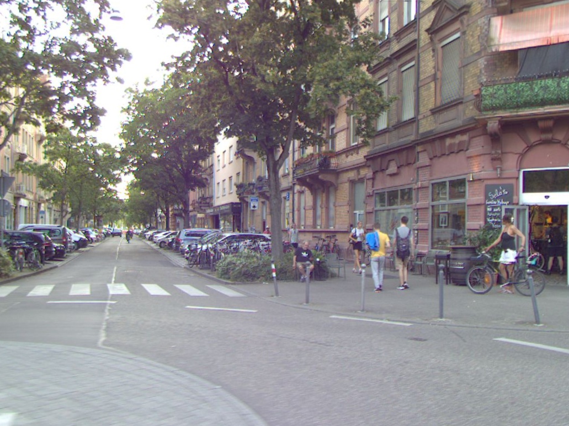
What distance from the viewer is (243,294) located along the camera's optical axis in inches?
524

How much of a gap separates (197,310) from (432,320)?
4.20 metres

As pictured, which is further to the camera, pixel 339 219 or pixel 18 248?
pixel 339 219

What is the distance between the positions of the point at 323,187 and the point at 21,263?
15.2 metres

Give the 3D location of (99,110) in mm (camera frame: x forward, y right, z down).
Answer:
(18516, -6498, -3457)

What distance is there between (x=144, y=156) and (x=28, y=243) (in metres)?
22.4

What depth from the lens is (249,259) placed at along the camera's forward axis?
17.7m

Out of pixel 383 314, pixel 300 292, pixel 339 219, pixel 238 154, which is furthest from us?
pixel 238 154

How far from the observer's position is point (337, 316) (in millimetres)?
9737

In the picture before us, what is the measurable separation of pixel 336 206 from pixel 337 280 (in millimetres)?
11350

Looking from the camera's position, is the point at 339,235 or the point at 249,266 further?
the point at 339,235

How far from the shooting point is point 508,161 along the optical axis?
16.1 meters

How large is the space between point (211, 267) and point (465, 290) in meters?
10.6

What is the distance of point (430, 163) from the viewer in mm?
19035

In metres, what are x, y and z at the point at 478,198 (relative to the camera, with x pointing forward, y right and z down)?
(16.47, 5.51, -0.39)

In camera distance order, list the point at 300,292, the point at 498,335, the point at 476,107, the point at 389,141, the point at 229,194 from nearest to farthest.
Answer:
the point at 498,335 → the point at 300,292 → the point at 476,107 → the point at 389,141 → the point at 229,194

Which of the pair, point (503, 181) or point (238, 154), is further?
point (238, 154)

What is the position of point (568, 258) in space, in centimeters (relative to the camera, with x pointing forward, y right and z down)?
(1564, 756, 118)

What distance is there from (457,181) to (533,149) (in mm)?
4375

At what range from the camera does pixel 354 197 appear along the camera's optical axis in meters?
25.7

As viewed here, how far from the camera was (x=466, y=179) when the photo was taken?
17052 millimetres

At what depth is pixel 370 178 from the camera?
23641 mm

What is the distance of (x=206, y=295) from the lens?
1275 centimetres
